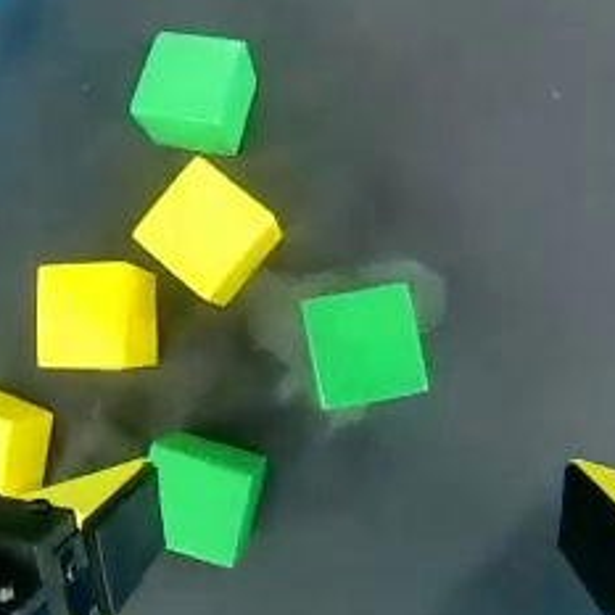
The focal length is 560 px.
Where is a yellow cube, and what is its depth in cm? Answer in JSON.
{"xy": [201, 228], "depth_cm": 14.5}
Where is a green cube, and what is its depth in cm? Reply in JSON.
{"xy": [360, 333], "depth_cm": 14.1}
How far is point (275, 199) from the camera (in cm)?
17.5
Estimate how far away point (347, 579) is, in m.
0.159
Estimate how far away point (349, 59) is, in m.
0.183
